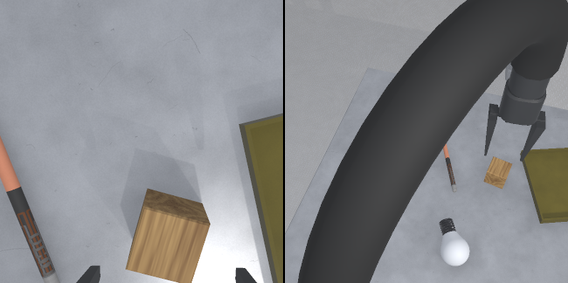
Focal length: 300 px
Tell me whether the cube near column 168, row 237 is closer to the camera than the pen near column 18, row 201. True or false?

True

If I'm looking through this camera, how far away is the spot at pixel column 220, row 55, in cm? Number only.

19.3

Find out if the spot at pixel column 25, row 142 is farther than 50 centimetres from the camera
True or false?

False

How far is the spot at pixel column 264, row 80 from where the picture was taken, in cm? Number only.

19.3

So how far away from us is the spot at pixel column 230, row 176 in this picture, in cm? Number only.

20.1

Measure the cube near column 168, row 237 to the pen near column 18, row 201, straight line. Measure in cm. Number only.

10.4

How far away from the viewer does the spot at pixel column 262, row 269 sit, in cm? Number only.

20.7

